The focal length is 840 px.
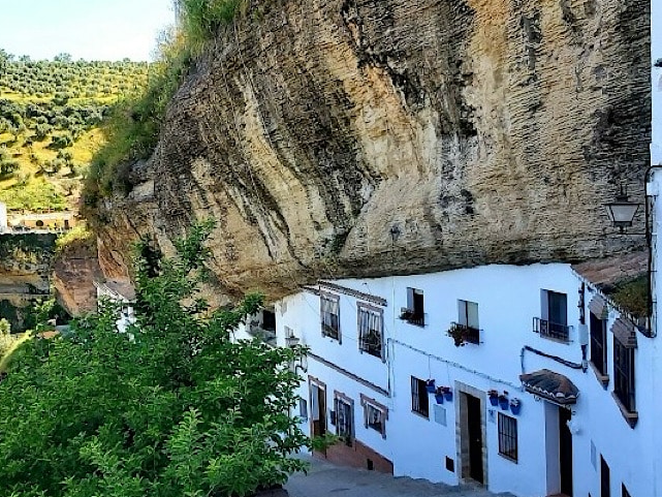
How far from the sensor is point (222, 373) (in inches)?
276

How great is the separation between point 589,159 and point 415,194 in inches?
121

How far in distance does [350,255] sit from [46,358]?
610 centimetres

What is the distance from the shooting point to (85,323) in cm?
852

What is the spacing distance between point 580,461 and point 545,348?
1584mm

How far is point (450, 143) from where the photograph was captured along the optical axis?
11.0 metres

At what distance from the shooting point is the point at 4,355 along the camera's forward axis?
1511 inches

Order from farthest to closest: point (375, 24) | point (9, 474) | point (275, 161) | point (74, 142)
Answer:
point (74, 142) → point (275, 161) → point (375, 24) → point (9, 474)

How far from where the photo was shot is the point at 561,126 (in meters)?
9.45

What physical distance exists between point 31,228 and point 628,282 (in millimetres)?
49612

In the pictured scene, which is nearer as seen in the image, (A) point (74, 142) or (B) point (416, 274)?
(B) point (416, 274)

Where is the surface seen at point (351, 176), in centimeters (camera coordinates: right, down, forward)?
(31, -110, 1284)

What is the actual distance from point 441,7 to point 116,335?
17.8ft

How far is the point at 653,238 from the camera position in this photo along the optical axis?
25.0 feet

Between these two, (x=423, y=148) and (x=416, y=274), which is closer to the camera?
(x=423, y=148)

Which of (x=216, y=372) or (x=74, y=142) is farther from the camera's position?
(x=74, y=142)

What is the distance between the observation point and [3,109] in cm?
7313

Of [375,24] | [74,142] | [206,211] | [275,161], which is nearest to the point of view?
[375,24]

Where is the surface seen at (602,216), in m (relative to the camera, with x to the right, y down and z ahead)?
(3.12, -0.37, 9.86)

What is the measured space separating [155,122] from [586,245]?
32.1ft

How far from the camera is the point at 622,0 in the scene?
27.3ft

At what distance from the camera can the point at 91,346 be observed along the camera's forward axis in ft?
25.0

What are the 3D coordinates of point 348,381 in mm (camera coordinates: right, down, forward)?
(370, 2878, 18115)
